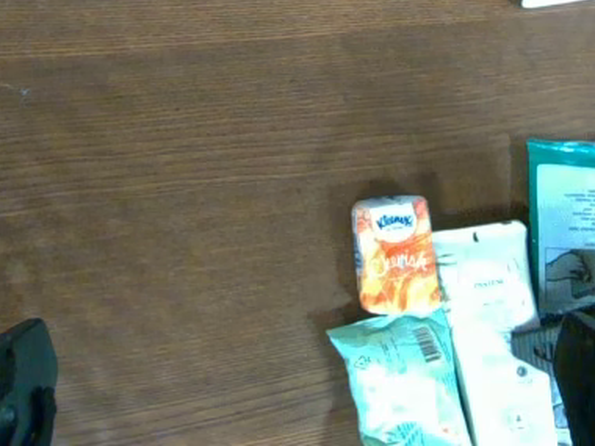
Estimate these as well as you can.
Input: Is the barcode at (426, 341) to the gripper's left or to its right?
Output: Right.
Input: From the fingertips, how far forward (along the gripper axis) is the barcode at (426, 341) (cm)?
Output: Approx. 18.5 cm.
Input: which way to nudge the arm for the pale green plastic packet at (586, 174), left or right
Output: Right.
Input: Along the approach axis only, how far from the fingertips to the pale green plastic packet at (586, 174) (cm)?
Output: Approx. 27.3 cm.
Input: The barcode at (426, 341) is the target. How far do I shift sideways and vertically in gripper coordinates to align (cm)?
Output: 8.0 cm right, 18.6 cm down.
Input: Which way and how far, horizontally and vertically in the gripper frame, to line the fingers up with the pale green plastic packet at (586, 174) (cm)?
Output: 21.1 cm right, 10.3 cm down.
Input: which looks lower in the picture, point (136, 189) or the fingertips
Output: The fingertips.
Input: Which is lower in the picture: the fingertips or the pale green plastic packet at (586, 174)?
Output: The fingertips.
